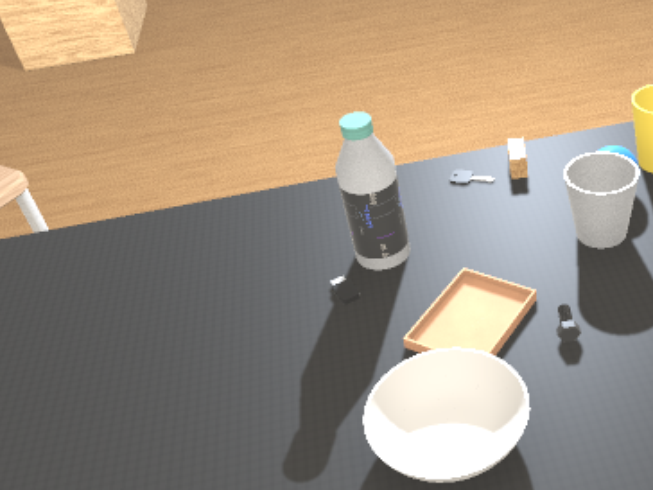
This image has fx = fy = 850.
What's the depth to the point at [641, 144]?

Roughly 90.0 cm from the viewpoint.

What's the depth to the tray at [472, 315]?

Roughly 79.4 cm from the viewpoint.

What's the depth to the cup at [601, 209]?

Roughly 79.2 cm from the viewpoint.

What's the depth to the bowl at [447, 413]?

Roughly 70.7 cm from the viewpoint.

